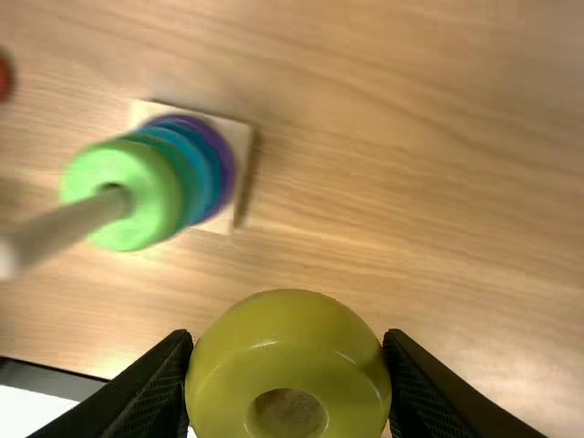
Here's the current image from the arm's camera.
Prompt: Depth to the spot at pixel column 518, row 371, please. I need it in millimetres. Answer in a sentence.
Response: Seen from the camera, the spot at pixel column 518, row 371 lies at a depth of 320 millimetres.

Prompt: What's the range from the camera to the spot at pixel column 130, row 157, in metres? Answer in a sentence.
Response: The range from the camera to the spot at pixel column 130, row 157 is 0.156 metres.

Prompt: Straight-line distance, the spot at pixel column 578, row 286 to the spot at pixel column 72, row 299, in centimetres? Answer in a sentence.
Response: Going straight from the spot at pixel column 578, row 286 to the spot at pixel column 72, row 299 covers 43.7 centimetres.

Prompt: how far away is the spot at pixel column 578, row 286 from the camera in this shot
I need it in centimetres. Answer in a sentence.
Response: The spot at pixel column 578, row 286 has a depth from the camera of 29.5 centimetres.

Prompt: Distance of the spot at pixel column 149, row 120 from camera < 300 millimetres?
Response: Yep

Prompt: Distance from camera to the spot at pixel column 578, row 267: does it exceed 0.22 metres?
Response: Yep

